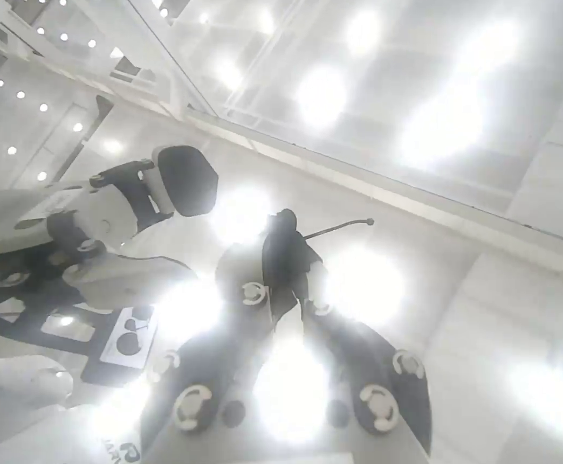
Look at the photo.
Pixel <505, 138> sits 3.50 m from the camera.
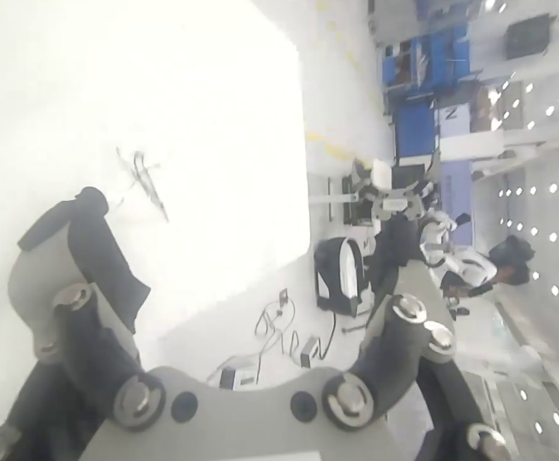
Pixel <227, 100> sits 0.50 m from the camera.
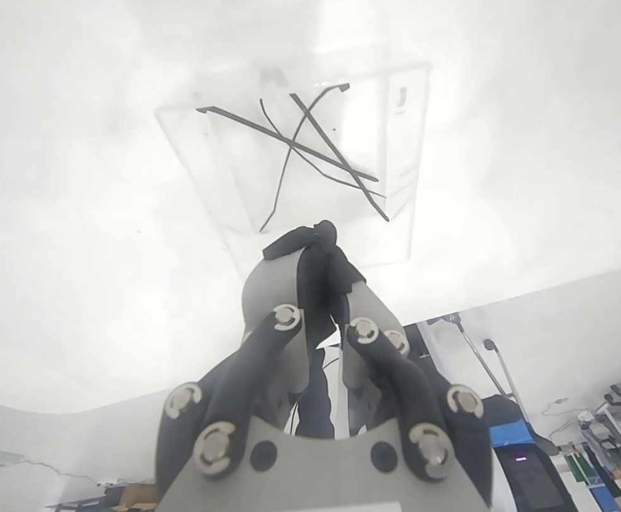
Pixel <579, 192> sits 0.18 m from the camera.
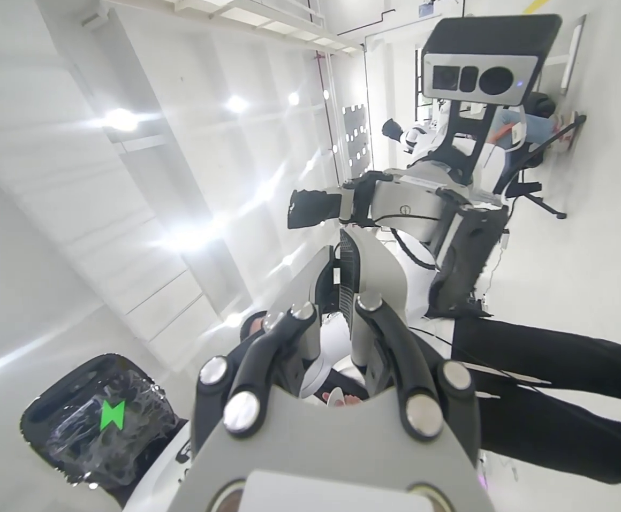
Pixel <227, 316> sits 5.01 m from the camera.
